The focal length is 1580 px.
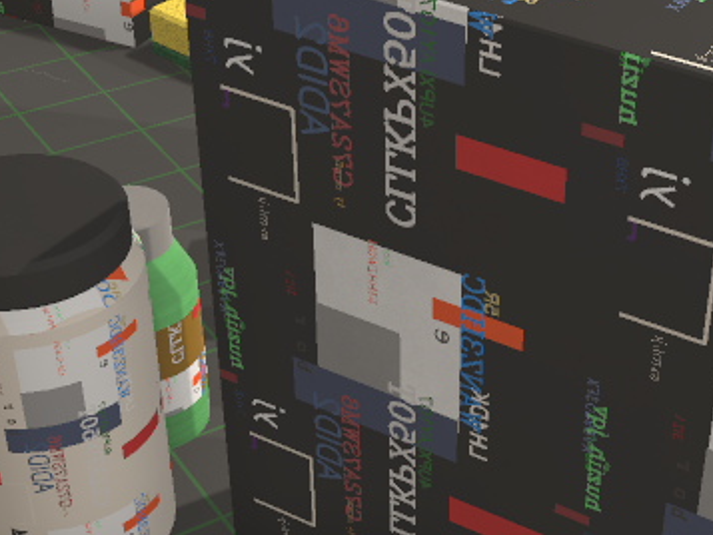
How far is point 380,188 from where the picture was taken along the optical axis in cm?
41.0

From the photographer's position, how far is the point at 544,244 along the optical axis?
1.273 feet

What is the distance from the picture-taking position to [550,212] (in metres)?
0.38

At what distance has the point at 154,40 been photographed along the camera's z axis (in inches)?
32.38

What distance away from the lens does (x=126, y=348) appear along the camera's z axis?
1.555 ft

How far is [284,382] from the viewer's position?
471 mm
